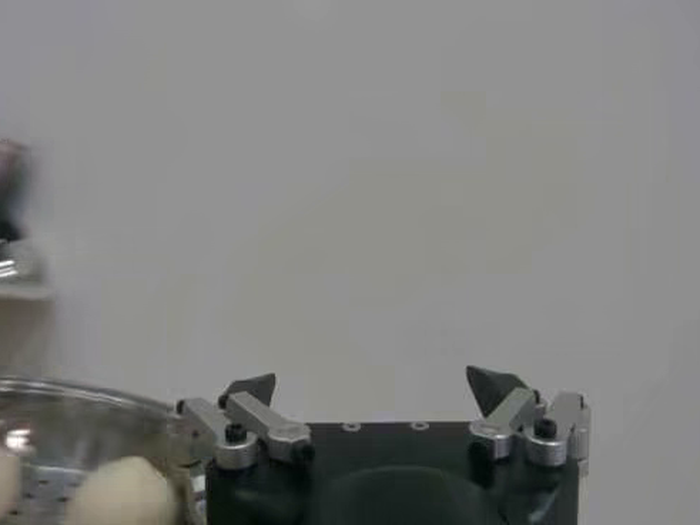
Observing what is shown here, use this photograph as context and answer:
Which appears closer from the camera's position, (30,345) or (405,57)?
(405,57)

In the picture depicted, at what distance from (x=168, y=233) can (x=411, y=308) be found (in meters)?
0.461

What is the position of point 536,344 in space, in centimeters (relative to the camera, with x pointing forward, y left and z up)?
(50.5, -20.2, -8.9)

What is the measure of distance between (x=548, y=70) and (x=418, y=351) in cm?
37.2

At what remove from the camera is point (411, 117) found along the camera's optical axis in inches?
25.35

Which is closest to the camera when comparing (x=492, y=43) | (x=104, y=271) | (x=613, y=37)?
(x=613, y=37)

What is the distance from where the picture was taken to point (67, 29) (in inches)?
42.98

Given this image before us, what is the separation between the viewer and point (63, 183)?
977 millimetres

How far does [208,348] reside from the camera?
2.334 feet

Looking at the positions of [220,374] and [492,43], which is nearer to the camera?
[492,43]

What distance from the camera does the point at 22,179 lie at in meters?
1.040

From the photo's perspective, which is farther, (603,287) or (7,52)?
(7,52)

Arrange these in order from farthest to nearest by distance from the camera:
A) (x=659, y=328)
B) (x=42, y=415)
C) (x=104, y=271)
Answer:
(x=104, y=271) > (x=659, y=328) > (x=42, y=415)

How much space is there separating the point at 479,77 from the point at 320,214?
0.925 feet

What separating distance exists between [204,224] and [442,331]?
442 millimetres

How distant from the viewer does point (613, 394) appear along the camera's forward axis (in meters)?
0.464

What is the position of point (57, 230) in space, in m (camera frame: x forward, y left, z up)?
(0.945, 0.589, 0.064)

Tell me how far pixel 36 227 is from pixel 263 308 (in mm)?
619

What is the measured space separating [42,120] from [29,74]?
0.488 feet

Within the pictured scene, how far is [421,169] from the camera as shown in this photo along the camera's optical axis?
2.038 feet

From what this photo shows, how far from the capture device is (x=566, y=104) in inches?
21.40

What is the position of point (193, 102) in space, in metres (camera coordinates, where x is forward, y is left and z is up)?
(0.873, 0.290, 0.296)

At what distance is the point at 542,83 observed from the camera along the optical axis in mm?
563
